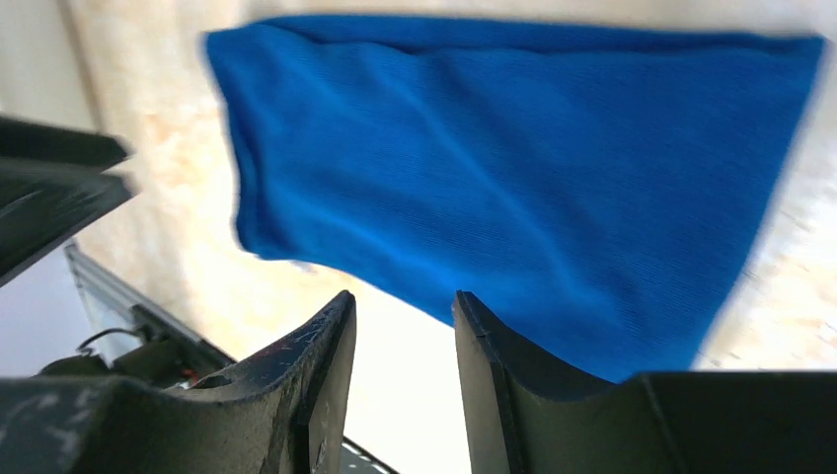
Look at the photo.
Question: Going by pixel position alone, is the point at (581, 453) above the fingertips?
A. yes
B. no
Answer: B

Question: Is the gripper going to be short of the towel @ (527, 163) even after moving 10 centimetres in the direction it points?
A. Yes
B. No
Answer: B

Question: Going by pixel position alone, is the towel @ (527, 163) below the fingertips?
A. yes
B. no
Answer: B

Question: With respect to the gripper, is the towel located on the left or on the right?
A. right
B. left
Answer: A

